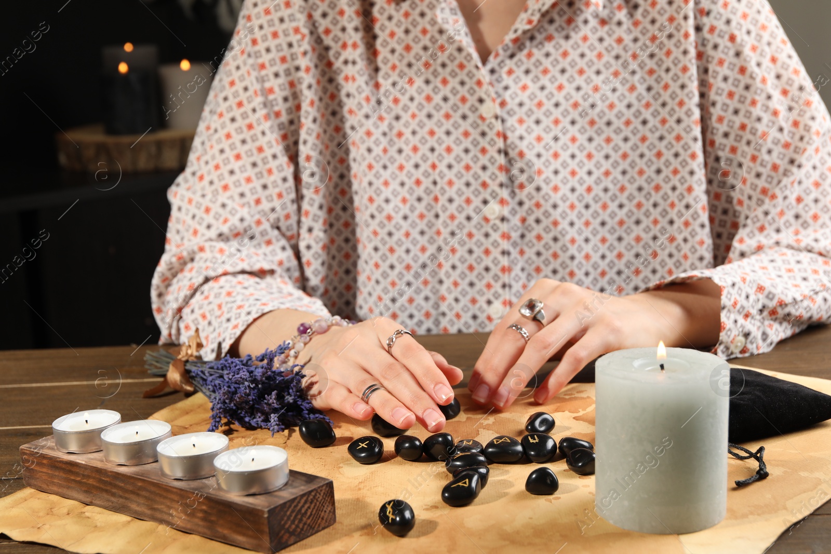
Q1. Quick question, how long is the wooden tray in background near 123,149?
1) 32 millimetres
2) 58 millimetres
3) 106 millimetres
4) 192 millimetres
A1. 4)

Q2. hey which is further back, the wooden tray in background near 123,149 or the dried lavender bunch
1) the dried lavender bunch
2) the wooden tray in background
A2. 2)

